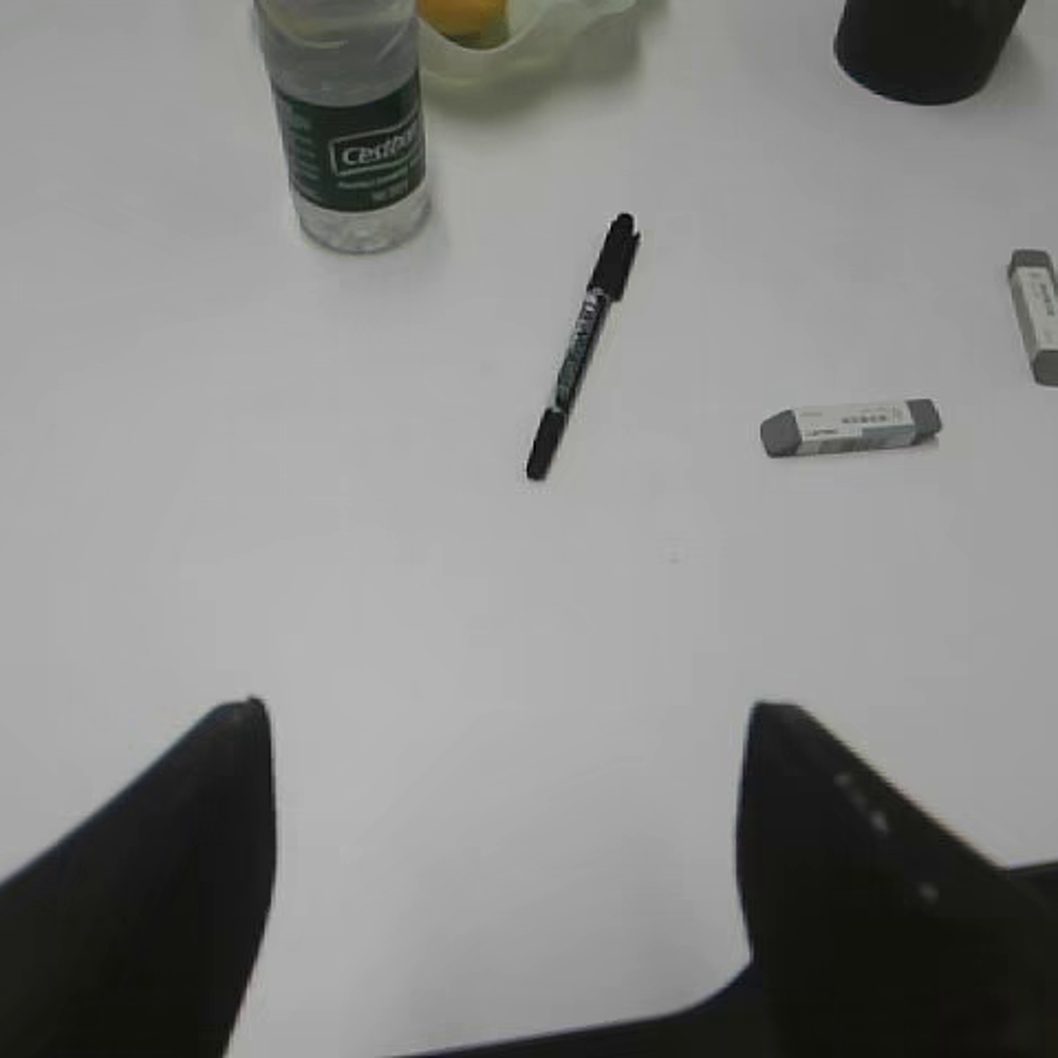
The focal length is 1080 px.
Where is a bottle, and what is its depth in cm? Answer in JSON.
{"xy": [340, 56], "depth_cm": 39.1}
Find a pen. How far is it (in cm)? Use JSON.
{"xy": [620, 247], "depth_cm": 46.1}
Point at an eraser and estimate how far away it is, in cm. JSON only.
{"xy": [1050, 342], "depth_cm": 43.2}
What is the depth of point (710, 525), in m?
0.397
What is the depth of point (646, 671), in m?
0.365
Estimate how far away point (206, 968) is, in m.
0.097
